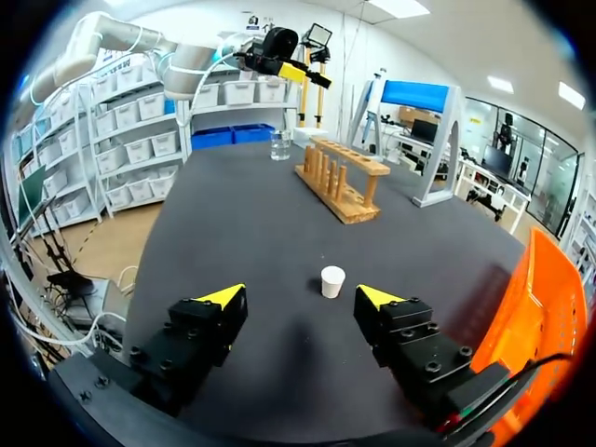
**Question:** Depth reading at the spot at pixel (x=413, y=100) (centimetres)? Digits only.
**Answer:** 34

**Question:** How long would a straight line from the spot at pixel (x=413, y=100) to the spot at pixel (x=370, y=93) be (centimetres)? Digits only.
**Answer:** 16

**Question:** Camera distance of the spot at pixel (x=380, y=261) (centimetres)? Digits only.
**Answer:** 22

